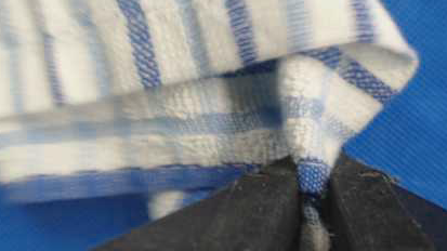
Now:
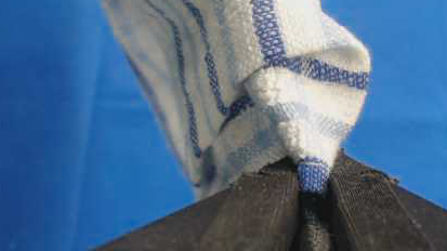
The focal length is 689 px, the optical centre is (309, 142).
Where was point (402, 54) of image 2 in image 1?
out of view
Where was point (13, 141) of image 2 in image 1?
out of view
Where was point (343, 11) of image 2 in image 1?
out of view
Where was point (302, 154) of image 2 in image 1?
moved
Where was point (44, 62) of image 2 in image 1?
out of view
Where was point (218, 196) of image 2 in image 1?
on the gripper
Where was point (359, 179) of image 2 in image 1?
on the gripper
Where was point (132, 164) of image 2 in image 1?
out of view
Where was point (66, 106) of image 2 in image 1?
out of view
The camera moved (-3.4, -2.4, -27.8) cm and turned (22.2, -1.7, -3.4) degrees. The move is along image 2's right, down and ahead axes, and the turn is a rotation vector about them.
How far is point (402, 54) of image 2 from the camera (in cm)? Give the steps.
Same point in image 1: out of view, so can't triangulate
Estimated depth ≈ 51.9 cm
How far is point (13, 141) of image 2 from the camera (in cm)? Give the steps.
Same point in image 1: out of view, so can't triangulate
Estimated depth ≈ 50.2 cm
